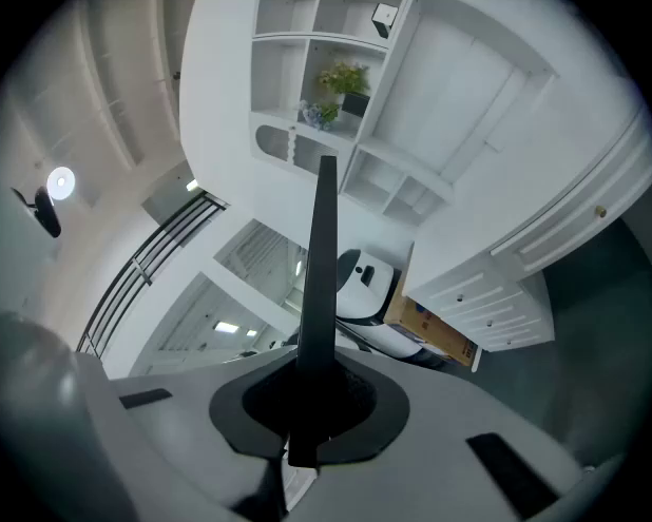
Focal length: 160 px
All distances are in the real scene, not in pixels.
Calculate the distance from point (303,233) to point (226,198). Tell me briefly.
1.41 m

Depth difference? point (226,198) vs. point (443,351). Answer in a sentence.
That's about 1.37 m.

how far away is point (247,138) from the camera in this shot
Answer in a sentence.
It's roughly 1.15 m from the lens.

